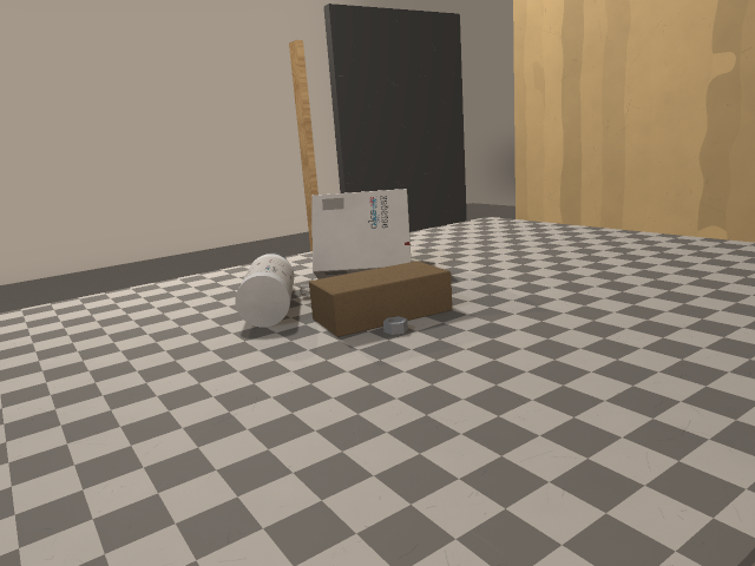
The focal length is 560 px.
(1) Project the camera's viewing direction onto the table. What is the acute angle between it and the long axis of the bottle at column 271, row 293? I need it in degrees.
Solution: 5
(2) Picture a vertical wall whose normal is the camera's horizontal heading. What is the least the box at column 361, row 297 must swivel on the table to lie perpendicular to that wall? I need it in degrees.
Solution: 64
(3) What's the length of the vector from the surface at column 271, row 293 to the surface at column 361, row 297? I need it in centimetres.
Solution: 7.7
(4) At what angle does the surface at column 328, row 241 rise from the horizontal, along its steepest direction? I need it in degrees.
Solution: 61
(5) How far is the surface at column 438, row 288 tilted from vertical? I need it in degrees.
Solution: 0
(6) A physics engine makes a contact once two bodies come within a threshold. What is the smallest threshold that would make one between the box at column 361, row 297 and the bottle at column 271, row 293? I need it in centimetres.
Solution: 1.6
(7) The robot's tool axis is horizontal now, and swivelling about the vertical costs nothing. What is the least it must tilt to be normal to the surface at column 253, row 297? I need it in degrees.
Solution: 0
